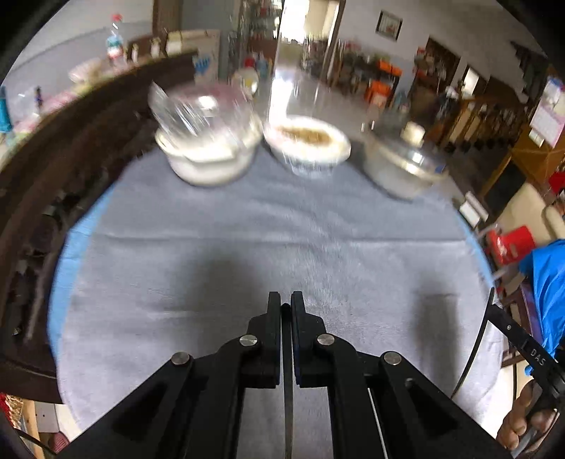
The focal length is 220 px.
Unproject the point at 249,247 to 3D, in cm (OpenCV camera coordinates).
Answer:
(-4.5, 0.7, 29.6)

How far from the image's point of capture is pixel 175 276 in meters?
0.253

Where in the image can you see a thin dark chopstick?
(288, 406)

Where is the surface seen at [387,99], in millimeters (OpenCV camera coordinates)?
(1913, -2597, 2949)

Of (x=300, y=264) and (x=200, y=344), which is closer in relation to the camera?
(x=200, y=344)

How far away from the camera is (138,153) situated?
0.406 m

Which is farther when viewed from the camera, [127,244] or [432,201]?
[432,201]

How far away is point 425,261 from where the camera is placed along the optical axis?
33.2cm

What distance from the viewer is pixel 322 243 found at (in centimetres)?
31.9

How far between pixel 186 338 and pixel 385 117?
367.4cm

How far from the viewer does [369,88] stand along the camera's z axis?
2.978 m

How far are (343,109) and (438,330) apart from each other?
301.3cm

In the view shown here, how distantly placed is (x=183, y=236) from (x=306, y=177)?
9.83 inches

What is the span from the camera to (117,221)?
0.281 metres

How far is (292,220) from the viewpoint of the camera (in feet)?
1.099

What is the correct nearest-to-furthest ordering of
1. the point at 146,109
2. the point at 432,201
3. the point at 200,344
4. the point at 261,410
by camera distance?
the point at 261,410
the point at 200,344
the point at 146,109
the point at 432,201

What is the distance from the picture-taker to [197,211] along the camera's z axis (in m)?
0.317

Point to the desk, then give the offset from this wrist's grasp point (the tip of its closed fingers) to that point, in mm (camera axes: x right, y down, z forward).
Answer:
(212,254), offset (-93, -18, 149)

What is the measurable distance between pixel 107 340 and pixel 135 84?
19.03 inches
